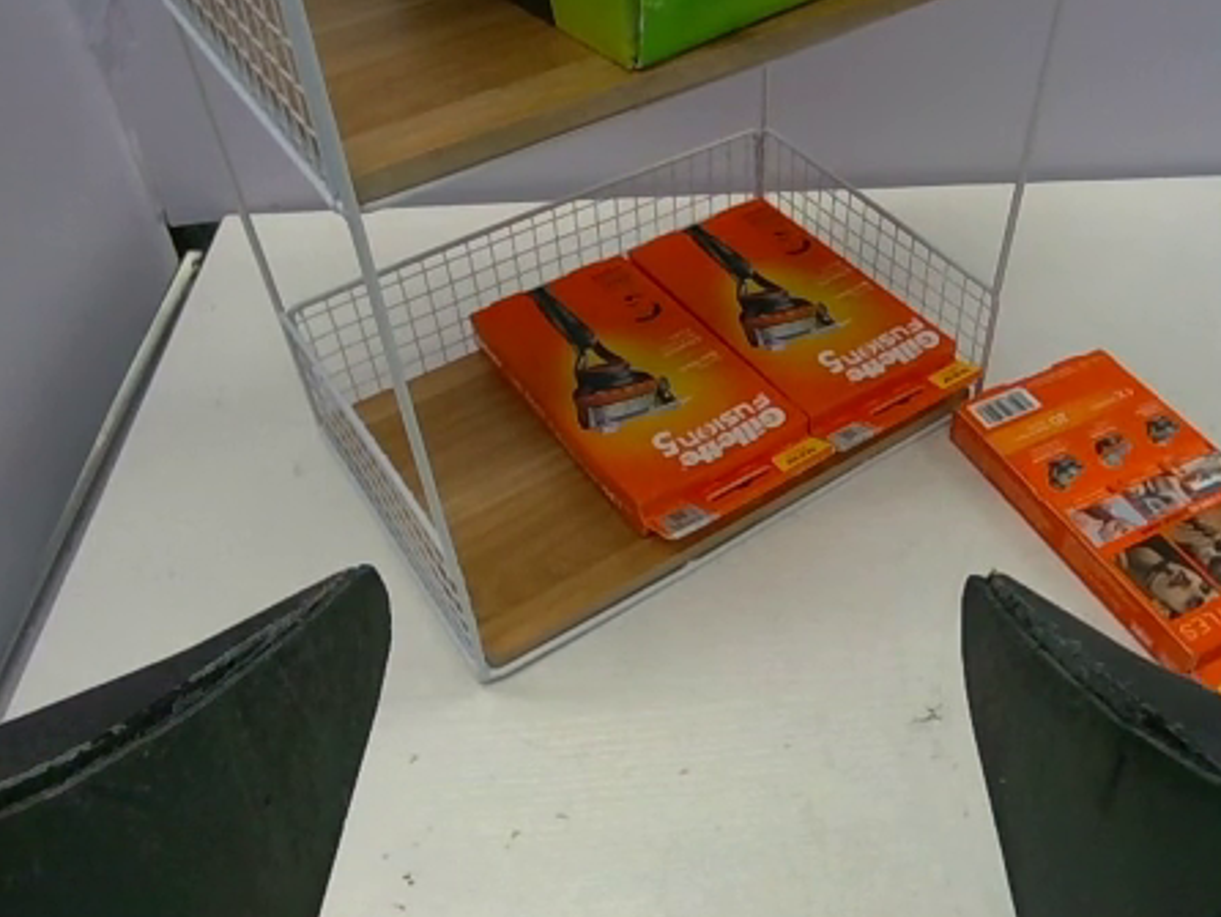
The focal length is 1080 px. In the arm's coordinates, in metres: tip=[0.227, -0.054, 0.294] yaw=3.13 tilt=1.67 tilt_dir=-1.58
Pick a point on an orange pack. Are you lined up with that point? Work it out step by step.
Orange pack: at (1208, 570)
Going straight down, the gripper lands: below the image
Error right in the image ~ 0.220 m
Error up in the image ~ 0.214 m
Image right, in the arm's axes = (cos(yaw), sin(yaw)) = (cos(3.13), sin(3.13)) = (-1.000, 0.012)
Image up, in the arm's axes = (-sin(yaw), cos(yaw)) = (-0.012, -1.000)
Move = error right * image right + error up * image up = 0.220 * (-1.000, 0.012) + 0.214 * (-0.012, -1.000) = (-0.223, -0.211) m
New position = tip + move = (0.227, -0.054) + (-0.223, -0.211) = (0.004, -0.265) m
Length of the move = sqrt((-0.223)**2 + (-0.211)**2) = 0.307 m
Lined up (within 0.02 m)? 0.307 >= 0.02, so no
